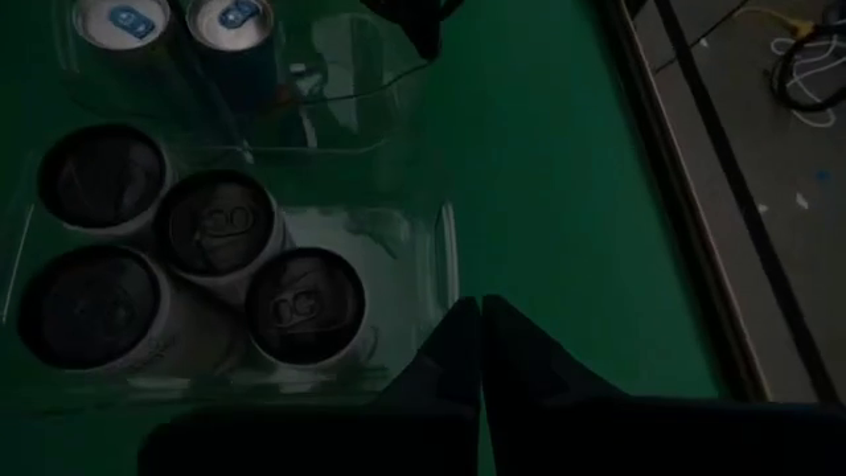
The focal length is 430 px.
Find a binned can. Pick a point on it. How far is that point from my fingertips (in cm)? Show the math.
Where the fingertips would meet: pixel (467, 313), depth ≈ 10.9 cm
Binned can: pixel (103, 171), depth ≈ 20.5 cm
Forward = object depth - fingertip depth = 20.5 - 10.9 = 9.6 cm
Right of the fingertips ≈ -16.6 cm
Down from the fingertips ≈ -5.2 cm
Straight-line distance = sqrt(forward^2 + right^2 + down^2) = sqrt(9.6^2 + (-16.6)^2 + (-5.2)^2) = 19.9 cm
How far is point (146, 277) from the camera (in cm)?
19.4
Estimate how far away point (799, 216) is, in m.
1.52
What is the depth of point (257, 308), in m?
0.20
